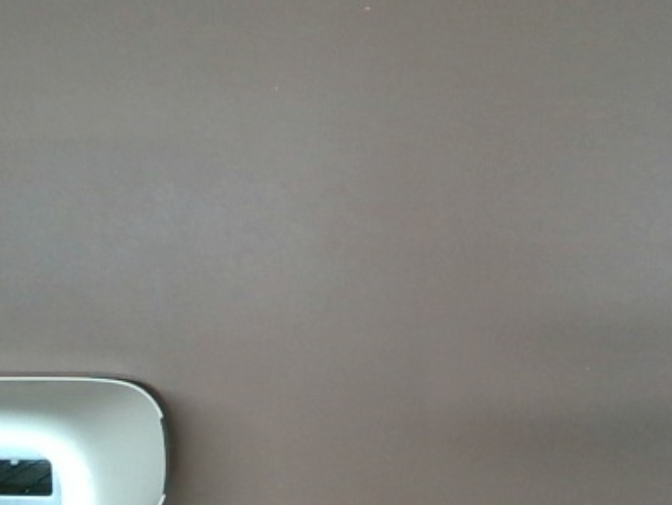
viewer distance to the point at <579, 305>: 60.7 centimetres
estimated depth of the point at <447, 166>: 61.9 centimetres
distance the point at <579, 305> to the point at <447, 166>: 16.8 centimetres
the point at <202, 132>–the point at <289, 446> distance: 29.0 centimetres
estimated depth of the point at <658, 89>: 61.0 centimetres
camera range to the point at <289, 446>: 62.0 centimetres
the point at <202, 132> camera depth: 63.4 centimetres
